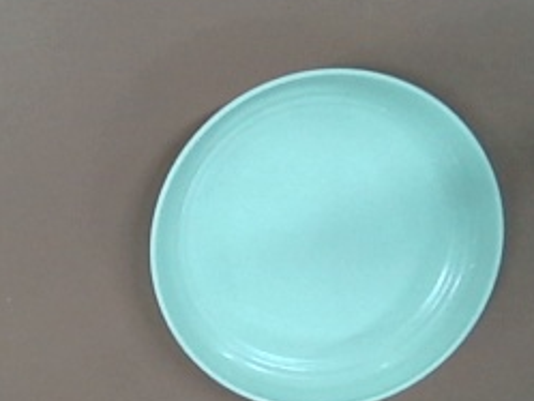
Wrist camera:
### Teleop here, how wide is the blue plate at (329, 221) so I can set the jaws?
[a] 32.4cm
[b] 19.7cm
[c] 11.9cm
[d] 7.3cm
[b]

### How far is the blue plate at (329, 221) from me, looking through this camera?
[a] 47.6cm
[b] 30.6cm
[a]

